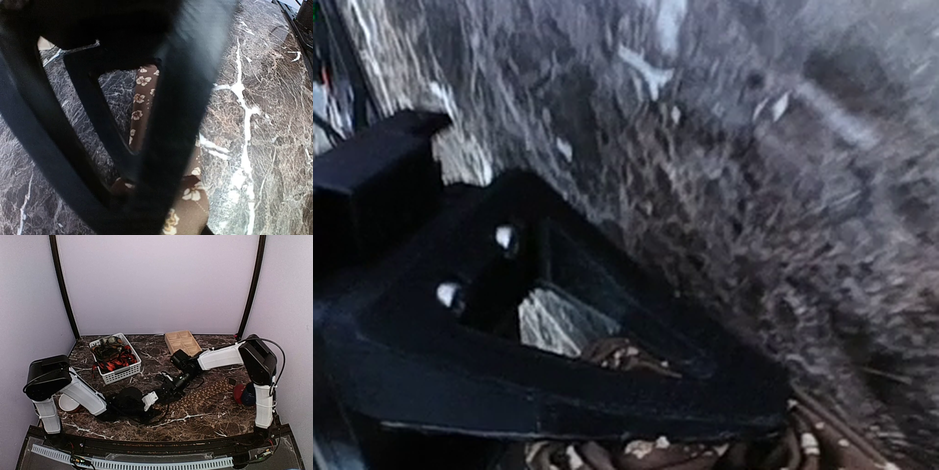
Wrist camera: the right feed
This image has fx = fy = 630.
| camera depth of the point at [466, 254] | 11.8 cm |
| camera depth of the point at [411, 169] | 12.5 cm |
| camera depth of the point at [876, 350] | 9.8 cm |
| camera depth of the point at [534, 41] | 16.6 cm |
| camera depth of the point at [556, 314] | 20.7 cm |
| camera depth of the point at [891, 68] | 8.1 cm |
